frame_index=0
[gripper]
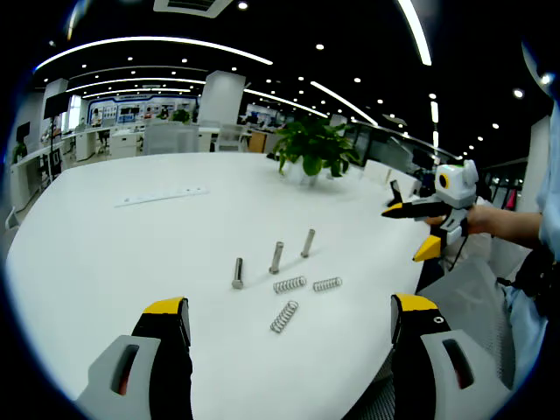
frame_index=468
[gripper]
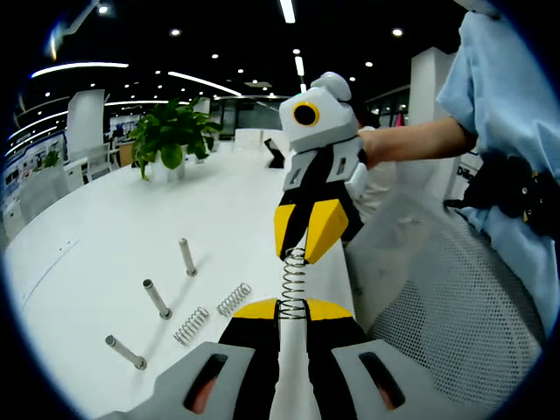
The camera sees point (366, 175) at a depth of 0.159m.
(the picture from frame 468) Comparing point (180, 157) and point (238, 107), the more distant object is point (238, 107).
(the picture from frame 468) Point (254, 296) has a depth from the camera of 0.222m.
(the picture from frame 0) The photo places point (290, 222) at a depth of 0.473m.
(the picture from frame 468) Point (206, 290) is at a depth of 0.217m.
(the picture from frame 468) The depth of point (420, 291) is 0.172m.
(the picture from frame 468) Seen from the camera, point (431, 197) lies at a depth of 0.204m.
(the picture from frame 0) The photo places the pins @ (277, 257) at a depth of 0.286m.
